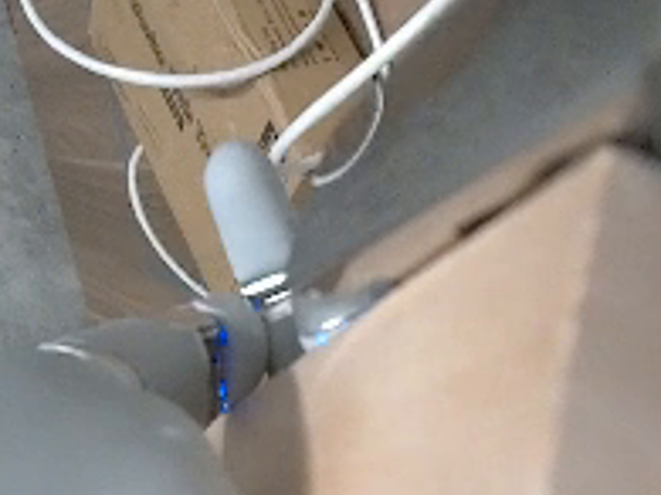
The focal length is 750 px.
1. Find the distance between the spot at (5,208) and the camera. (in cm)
86.7
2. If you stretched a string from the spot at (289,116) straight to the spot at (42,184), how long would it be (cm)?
61.1
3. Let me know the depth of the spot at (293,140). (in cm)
36.7
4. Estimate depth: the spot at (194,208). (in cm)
45.9
